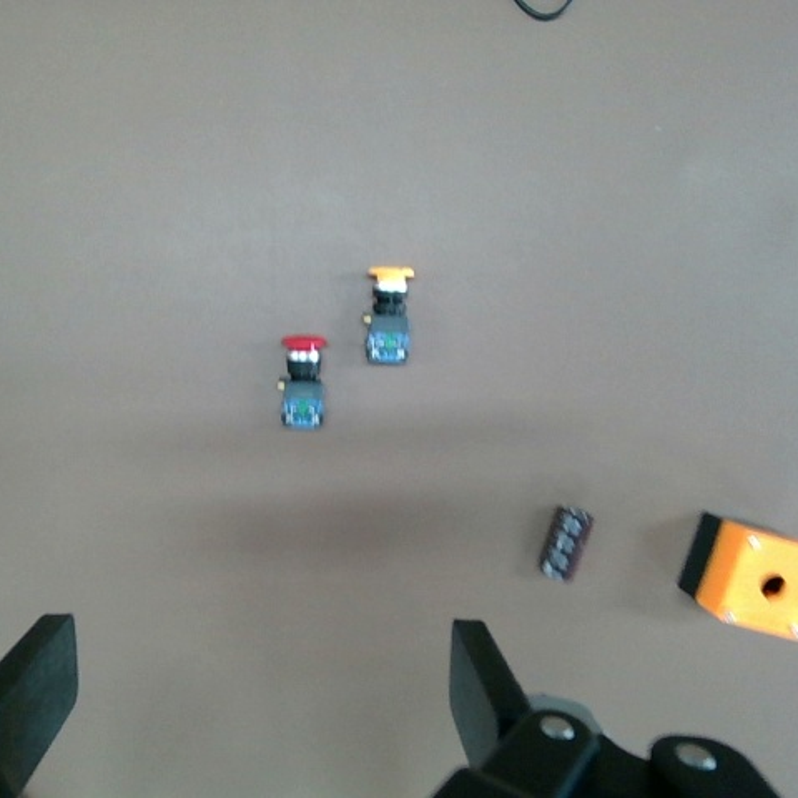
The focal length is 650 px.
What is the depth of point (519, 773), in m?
0.09
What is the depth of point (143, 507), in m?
0.60
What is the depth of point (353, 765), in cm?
62.8
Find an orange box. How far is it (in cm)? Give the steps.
Location: (757, 577)
Edges: (737, 624), (768, 531)
Apparent size = √((768 - 737)² + (624 - 531)²) = 98 px
Actual size ≈ 8.3 cm
Distance = focal length × actual size / apparent size = 650 × 8.3 / 98 = 55.1 cm
